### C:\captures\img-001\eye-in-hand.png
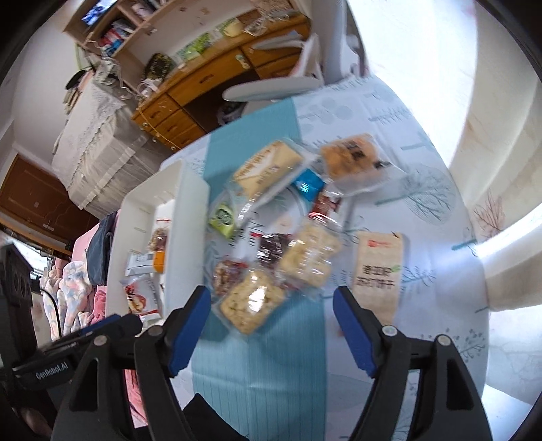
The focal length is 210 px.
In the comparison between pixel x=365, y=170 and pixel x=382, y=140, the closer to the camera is pixel x=365, y=170.
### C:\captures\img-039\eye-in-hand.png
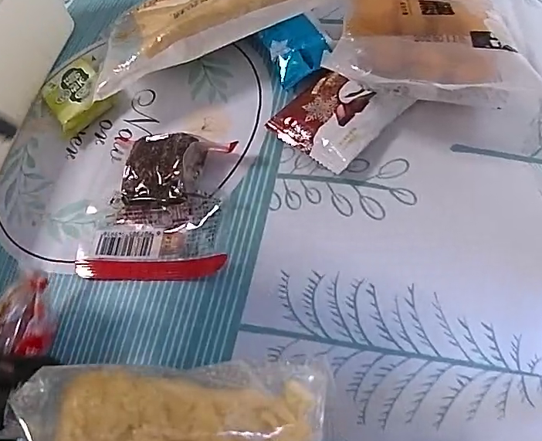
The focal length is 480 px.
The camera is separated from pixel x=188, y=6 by twenty-six centimetres.
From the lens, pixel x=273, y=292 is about twenty-one centimetres away.
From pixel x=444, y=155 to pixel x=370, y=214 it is five centimetres.
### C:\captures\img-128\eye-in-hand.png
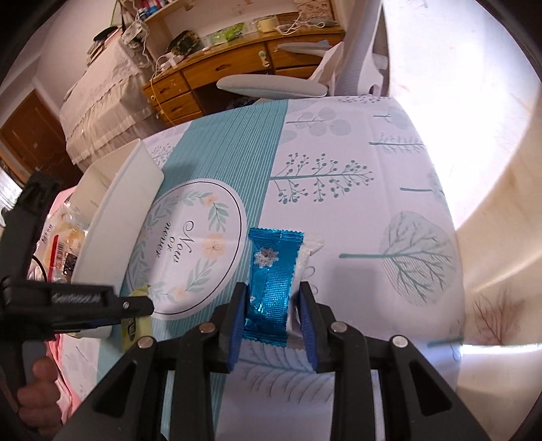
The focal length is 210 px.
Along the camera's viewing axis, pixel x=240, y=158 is twenty-nine centimetres out.
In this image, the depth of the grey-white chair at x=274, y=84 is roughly thirty-three centimetres.
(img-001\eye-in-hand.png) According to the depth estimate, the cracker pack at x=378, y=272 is twenty-one centimetres from the camera.
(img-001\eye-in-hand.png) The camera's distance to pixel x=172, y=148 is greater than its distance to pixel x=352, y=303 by one hundred eighteen centimetres.
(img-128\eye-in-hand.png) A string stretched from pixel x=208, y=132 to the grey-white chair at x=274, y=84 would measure sixteen centimetres.
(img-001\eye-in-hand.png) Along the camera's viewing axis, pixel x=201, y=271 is thirty-three centimetres out.
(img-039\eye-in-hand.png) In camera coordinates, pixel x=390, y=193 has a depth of twenty-three centimetres.
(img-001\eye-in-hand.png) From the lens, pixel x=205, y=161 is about forty-five centimetres away.
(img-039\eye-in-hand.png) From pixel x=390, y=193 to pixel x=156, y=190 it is twelve centimetres.
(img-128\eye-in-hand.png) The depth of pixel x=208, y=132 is thirty-six centimetres.
